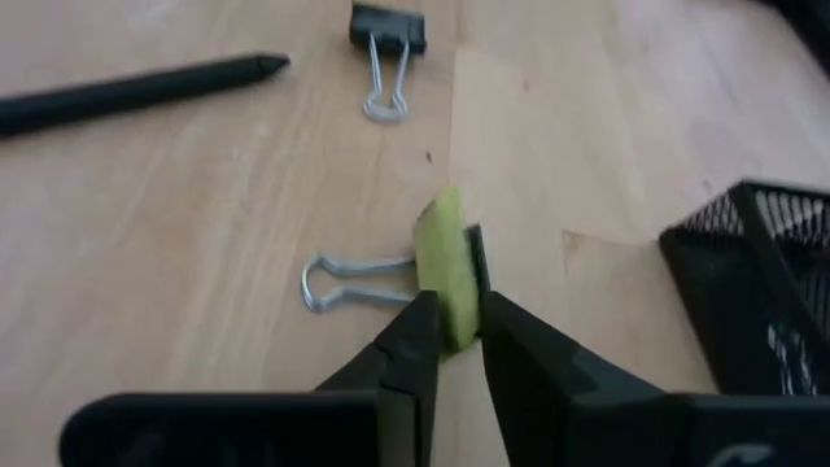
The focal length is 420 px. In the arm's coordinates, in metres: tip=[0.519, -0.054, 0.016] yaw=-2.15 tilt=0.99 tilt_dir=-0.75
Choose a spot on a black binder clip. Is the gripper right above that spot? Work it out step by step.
Black binder clip: pixel (387, 30)
Spot straight below the gripper: (457, 307)
Gap right in the picture ≈ -0.024 m
Gap up in the picture ≈ 0.125 m
Picture right, in the arm's axes = (cos(yaw), sin(yaw)) = (cos(-2.15), sin(-2.15)) = (-0.547, -0.837)
Picture up, in the arm's axes = (-sin(yaw), cos(yaw)) = (0.837, -0.547)
Move = gap right × picture right + gap up × picture up = -0.024 × (-0.547, -0.837) + 0.125 × (0.837, -0.547) = (0.118, -0.048) m
New position = tip + move = (0.519, -0.054) + (0.118, -0.048) = (0.637, -0.102) m
Length of the move = √(0.118² + (-0.048)²) = 0.127 m
Lined up (within 0.02 m)? 0.127 ≥ 0.02, so no
